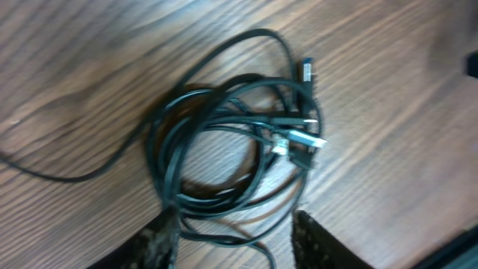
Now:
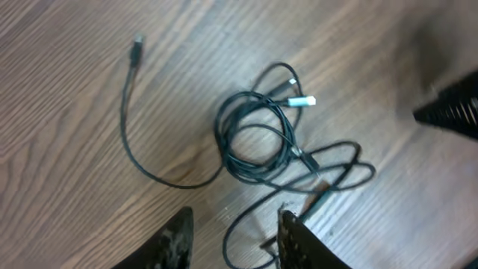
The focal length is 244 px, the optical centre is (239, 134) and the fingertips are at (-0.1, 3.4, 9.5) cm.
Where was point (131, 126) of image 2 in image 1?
out of view
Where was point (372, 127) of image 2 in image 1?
[389, 75]
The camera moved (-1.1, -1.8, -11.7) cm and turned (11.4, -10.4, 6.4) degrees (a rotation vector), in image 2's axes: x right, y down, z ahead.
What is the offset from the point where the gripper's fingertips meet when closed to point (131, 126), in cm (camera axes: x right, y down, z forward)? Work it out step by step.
In image 1: out of view, so can't triangulate
Depth ≈ 26.9 cm
Right of the camera ≈ -12.1 cm
Down from the camera ≈ -0.9 cm
Offset = (right, down, depth) − fingertips = (-12.1, -0.9, 26.9) − (-0.1, 3.4, 9.5) = (-12.0, -4.3, 17.4) cm
If I closed now, would that point be between the fingertips? no
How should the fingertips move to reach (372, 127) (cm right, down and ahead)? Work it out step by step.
In image 1: (389, 75)
Lens distortion: small
With the camera's turn undone = (389, 75) rotated by (-11.4, 10.4, -6.4) degrees = (445, 100)
Disparity in x = 445 − 372 = 73 px
Pixels from centre = 445 − 239 = 206 px
Depth = (focal length × move right − pixels from centre × move ahead) ÷ disparity = (244 × (-1.1) − 206 × (-11.7)) ÷ 73 = (-268.4 − (-2410.2)) ÷ 73 = 2141.8 ÷ 73 = 29.3 cm
Right of the camera = (x − centre x) × depth ÷ focal length = (372 − 239) × 29.3 ÷ 244 = 16.0 cm
Down from the camera = (y − centre y) × depth ÷ focal length = (127 − 134) × 29.3 ÷ 244 = -0.8 cm
Offset = (right, down, depth) − fingertips = (16.0, -0.8, 29.3) − (-0.1, 3.4, 9.5) = (16.1, -4.2, 19.8) cm
If I closed now, would that point be between the fingertips? no
